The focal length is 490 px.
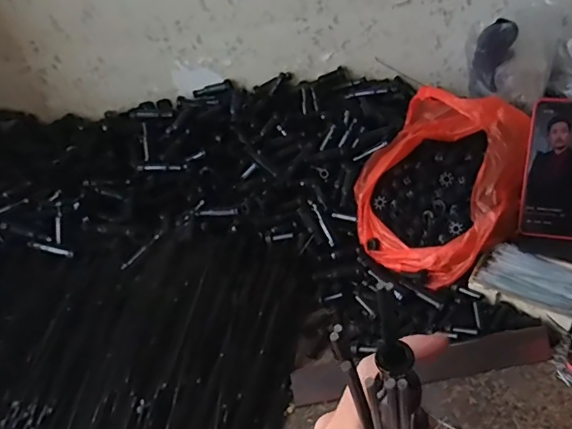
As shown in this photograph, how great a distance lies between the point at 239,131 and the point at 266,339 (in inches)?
14.96

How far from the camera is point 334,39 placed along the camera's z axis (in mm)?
844

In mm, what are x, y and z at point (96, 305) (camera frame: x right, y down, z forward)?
(-231, 116, 652)

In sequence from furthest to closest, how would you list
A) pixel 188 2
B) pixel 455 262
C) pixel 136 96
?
pixel 136 96 > pixel 188 2 > pixel 455 262

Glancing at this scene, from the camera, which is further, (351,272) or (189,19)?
(189,19)

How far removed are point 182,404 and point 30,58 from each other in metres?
0.631

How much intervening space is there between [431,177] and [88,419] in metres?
0.497

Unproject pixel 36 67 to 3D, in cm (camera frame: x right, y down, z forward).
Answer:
(-38.9, -23.1, 87.5)

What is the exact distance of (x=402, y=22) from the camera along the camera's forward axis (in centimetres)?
82.2

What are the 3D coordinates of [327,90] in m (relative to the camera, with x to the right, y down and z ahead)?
(0.075, -0.208, 0.847)

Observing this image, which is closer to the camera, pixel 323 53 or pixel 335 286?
pixel 335 286

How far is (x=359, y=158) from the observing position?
726 millimetres

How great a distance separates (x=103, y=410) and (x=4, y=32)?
2.022 feet

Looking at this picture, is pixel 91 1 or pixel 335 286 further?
pixel 91 1

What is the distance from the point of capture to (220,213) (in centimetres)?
74.5

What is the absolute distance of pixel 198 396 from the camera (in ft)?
1.724

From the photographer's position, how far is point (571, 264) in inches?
21.77

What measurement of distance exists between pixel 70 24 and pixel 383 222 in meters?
0.578

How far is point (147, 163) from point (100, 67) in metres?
0.191

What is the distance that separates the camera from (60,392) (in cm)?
55.8

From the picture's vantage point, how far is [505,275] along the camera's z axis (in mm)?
567

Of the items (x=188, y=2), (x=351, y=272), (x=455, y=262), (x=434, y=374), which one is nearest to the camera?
(x=434, y=374)

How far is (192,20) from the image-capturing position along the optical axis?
830 millimetres
